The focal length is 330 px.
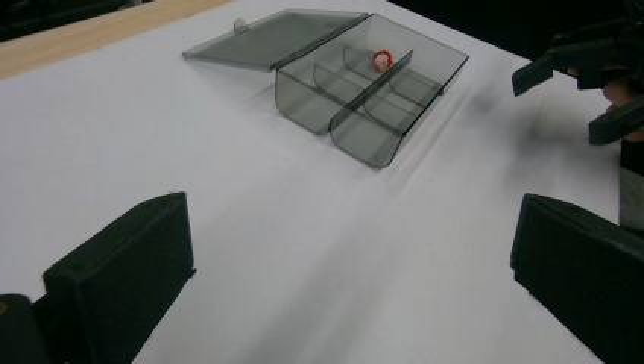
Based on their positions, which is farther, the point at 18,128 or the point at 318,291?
the point at 18,128

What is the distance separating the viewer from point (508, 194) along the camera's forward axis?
0.971ft

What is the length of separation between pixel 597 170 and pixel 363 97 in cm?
25.5

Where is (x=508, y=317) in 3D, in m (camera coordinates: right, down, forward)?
(0.126, 0.092, 0.222)

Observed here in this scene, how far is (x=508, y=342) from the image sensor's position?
212mm

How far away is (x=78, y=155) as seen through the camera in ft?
0.81

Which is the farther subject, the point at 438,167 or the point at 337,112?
the point at 438,167

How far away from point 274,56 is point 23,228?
0.27 m

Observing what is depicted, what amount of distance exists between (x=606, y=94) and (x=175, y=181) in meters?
0.39

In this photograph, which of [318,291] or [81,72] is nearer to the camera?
[318,291]

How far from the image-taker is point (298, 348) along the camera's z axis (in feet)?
0.62

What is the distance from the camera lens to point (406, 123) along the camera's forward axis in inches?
12.18

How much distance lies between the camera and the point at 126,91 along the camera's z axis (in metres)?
0.30

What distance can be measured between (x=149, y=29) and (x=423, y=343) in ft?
1.44

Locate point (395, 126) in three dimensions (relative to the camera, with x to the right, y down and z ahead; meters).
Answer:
(0.068, -0.052, 0.306)

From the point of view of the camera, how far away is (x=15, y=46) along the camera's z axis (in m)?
0.34

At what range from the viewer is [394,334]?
0.20 m
